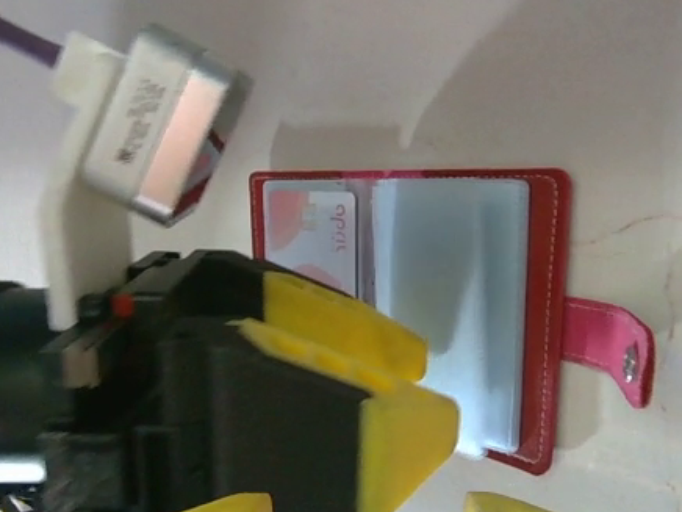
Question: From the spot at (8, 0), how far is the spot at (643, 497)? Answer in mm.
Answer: About 560 millimeters.

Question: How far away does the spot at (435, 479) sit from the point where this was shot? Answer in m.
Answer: Looks like 0.243 meters.

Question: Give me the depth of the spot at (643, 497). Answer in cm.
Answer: Somewhere near 18.3 centimeters.

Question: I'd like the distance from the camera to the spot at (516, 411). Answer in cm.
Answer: That's 20.5 centimeters.

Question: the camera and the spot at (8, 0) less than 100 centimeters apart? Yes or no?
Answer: yes

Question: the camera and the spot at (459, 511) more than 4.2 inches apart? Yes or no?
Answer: yes

